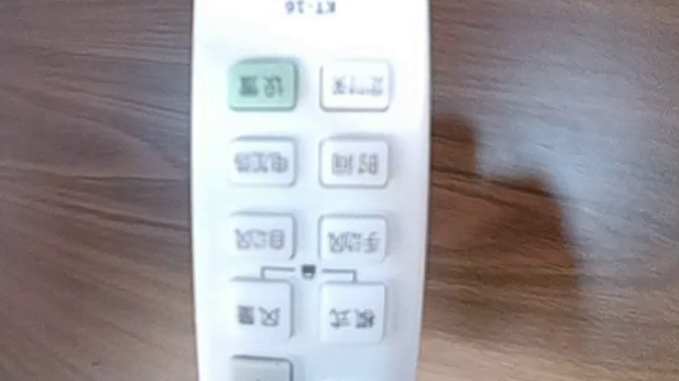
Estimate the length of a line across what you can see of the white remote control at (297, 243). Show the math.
True size ~ 3.3 cm
Edges: (193, 243), (426, 243)
Size in pixels = 426 - 193 = 233 px
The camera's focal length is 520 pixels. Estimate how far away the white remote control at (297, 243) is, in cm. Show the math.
Depth = focal length * true size / size in pixels = 520 * 3.3 / 233 = 7.4 cm
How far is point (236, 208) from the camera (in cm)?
7.3
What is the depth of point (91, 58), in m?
0.286
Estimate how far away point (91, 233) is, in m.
0.276
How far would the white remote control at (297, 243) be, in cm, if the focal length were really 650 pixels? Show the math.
Depth = focal length * true size / size in pixels = 650 * 3.3 / 233 = 9.2 cm
